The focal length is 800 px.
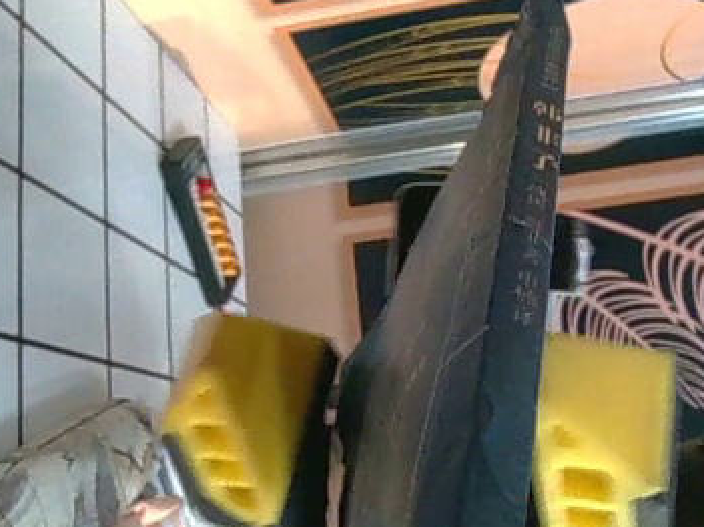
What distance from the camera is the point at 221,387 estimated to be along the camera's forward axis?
18.3cm

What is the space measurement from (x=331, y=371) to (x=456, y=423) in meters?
0.16

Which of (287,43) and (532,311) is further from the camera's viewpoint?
(287,43)

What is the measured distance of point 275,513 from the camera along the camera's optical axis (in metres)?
0.21

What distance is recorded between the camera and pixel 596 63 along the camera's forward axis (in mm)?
811

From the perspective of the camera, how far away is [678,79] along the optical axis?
85.5 centimetres

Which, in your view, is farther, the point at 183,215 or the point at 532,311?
the point at 183,215

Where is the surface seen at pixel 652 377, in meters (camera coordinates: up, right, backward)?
(-0.024, 0.064, -0.164)

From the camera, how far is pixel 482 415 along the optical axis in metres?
0.08

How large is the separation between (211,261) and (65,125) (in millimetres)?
215

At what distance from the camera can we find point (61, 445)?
16.88 inches

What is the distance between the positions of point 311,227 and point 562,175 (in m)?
0.29

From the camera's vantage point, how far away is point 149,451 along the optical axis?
1.692 ft

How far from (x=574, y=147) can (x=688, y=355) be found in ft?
0.87

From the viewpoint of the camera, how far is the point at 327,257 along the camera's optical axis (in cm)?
92.8

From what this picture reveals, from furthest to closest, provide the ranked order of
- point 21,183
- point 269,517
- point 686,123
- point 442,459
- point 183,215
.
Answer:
point 686,123
point 183,215
point 21,183
point 269,517
point 442,459

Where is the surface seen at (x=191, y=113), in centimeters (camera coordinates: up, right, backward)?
(14.2, -15.1, -77.6)

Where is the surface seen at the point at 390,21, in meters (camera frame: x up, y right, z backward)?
(0.214, 0.035, -0.718)

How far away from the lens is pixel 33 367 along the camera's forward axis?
462mm

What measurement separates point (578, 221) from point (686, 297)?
0.14 meters

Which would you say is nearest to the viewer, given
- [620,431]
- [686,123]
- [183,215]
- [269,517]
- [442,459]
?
[442,459]

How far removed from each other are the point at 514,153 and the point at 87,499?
395mm

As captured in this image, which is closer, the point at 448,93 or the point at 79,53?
the point at 79,53
